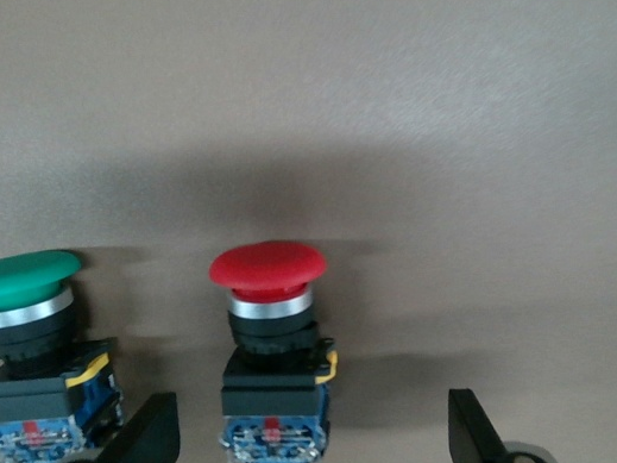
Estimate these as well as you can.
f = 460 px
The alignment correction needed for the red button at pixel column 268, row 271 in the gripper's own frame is one centimetre to the left and five centimetres up.
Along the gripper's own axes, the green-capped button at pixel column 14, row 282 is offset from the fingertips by ten centimetres to the left, four centimetres up and zero centimetres back.
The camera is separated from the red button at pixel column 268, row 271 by fifteen centimetres.
